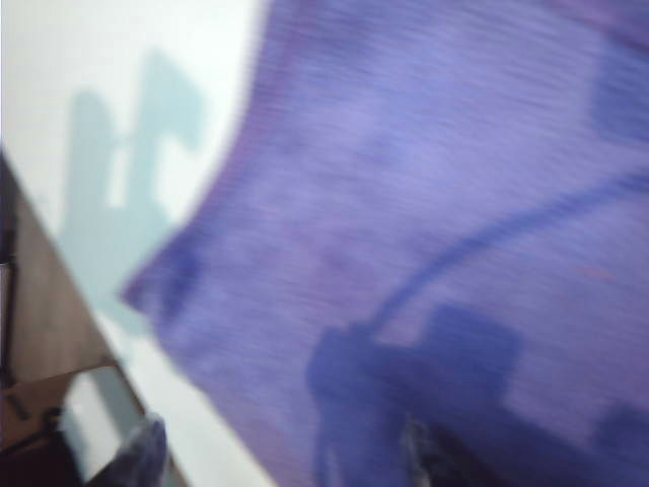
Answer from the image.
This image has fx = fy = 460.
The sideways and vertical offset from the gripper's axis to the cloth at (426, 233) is 0.03 m to the right and 0.02 m up.
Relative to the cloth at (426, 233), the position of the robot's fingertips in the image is lower.
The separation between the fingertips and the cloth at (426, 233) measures 0.06 m.
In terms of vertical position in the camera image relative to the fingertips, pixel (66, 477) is further down.
